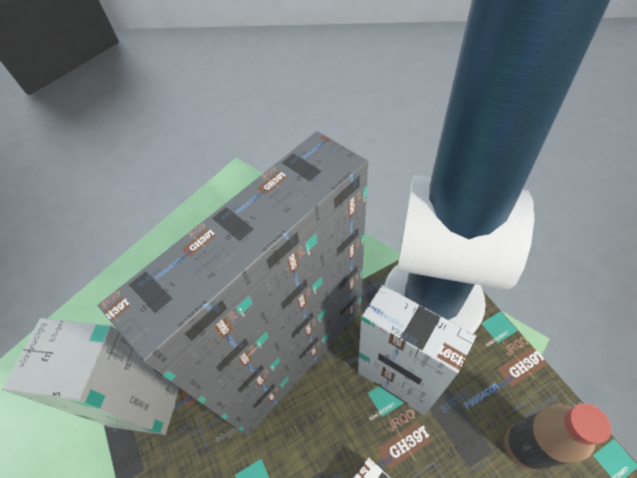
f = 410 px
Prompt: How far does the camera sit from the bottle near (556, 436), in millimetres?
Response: 355

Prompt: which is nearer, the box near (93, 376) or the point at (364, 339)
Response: box near (93, 376)

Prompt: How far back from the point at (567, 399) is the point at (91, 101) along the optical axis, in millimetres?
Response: 1573

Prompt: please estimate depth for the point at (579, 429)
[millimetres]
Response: 331

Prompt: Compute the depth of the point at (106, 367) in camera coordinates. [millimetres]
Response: 363

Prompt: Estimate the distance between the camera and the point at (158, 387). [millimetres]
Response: 461

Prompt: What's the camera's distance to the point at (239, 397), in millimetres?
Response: 386

